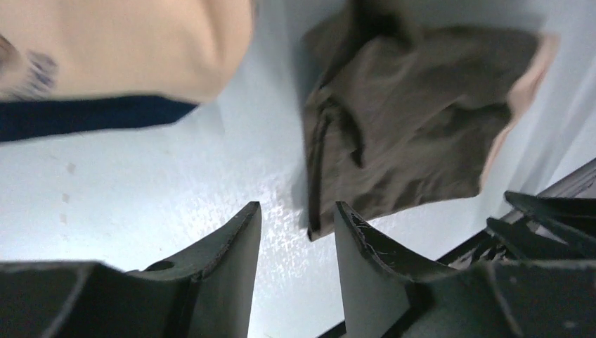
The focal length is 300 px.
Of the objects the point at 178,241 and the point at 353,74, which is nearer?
the point at 353,74

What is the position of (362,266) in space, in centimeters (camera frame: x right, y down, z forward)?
(1.8, 2.7, 8.5)

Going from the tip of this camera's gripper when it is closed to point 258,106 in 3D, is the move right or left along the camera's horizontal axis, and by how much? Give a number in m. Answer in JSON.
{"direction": "left", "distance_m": 0.021}

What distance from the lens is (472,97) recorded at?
0.21 meters

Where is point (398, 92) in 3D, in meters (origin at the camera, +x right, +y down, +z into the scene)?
(0.052, -0.041, 0.161)

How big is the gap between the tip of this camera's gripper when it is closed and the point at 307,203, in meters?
0.07

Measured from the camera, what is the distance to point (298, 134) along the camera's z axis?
0.607ft

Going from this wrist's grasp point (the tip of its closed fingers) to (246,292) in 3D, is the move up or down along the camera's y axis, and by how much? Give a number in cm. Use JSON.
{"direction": "down", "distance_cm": 2.6}

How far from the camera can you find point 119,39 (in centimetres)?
7.1

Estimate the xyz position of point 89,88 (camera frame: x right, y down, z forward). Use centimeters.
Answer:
(-5.5, -2.1, 7.8)

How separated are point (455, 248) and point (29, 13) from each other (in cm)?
48.8

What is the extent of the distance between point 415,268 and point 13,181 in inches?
6.07

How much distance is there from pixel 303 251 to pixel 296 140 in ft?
0.34

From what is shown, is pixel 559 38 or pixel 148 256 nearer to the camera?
pixel 148 256

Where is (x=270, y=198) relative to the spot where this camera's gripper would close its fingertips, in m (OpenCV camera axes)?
(-0.018, 0.000, 0.051)

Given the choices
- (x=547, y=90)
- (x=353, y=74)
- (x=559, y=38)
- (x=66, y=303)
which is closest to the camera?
(x=66, y=303)

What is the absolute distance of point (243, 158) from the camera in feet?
0.57

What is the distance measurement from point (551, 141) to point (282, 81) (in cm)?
43.5

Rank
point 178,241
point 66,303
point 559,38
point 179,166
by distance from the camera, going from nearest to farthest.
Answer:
point 66,303 < point 179,166 < point 178,241 < point 559,38

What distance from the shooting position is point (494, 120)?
0.25 m

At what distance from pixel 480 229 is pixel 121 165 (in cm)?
47.5

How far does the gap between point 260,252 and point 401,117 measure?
0.442ft

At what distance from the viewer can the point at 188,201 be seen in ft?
0.55

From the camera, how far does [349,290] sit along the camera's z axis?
108mm

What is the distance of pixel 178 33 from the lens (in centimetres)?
7.4

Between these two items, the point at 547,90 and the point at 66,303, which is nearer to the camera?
the point at 66,303

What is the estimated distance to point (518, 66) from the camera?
0.23 m
